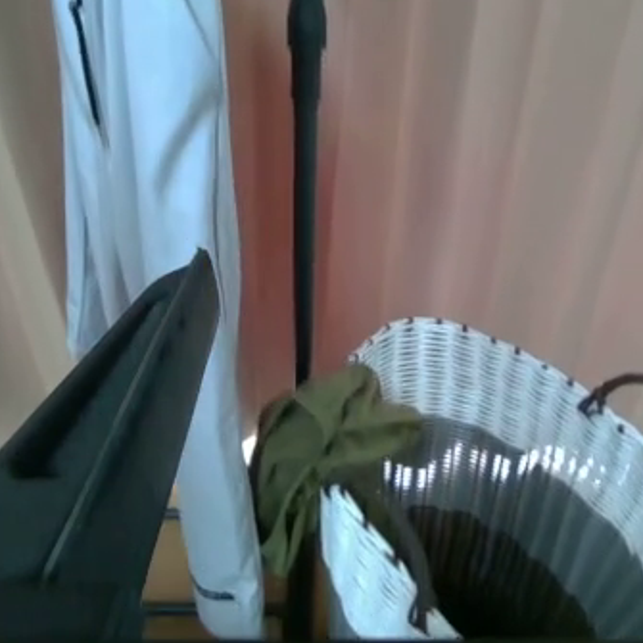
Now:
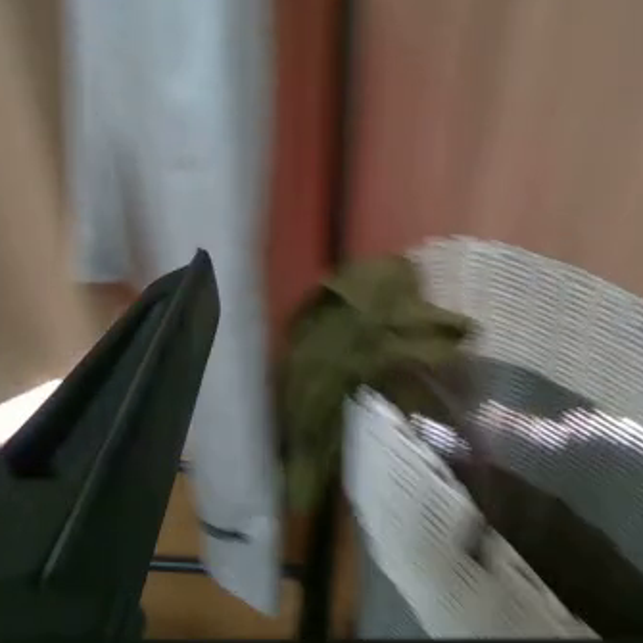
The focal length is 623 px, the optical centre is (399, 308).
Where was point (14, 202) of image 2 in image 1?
[13, 286]
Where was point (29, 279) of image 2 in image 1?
[27, 349]
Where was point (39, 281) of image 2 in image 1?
[36, 350]
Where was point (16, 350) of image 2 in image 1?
[14, 409]
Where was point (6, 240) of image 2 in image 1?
[6, 318]
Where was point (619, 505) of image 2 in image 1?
[555, 546]
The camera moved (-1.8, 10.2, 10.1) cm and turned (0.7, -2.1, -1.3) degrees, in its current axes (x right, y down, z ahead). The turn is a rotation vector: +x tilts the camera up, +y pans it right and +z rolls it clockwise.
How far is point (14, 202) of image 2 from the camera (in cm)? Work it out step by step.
Match in image 1: (13, 286)
Lens distortion: small
Without the rotation = (13, 286) rotated by (-0.7, 2.1, 1.3) degrees = (45, 286)
Parallax in y = 286 - 202 = 84 px
Pixels from centre = 286 - 308 = -22 px
Depth = (focal length * move down - pixels from centre * move ahead) / parallax = (623 * 10.2 - (-22) * 10.1) / 84 = (6354.6 - (-222.2)) / 84 = 6576.8 / 84 = 78.3 cm
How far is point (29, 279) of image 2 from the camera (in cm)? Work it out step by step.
Match in image 1: (27, 349)
Lens distortion: small
Without the rotation = (27, 349) rotated by (-0.7, 2.1, 1.3) degrees = (56, 348)
Parallax in y = 348 - 279 = 69 px
Pixels from centre = 348 - 308 = 40 px
Depth = (focal length * move down - pixels from centre * move ahead) / parallax = (623 * 10.2 - 40 * 10.1) / 69 = (6354.6 - 404) / 69 = 5950.6 / 69 = 86.2 cm
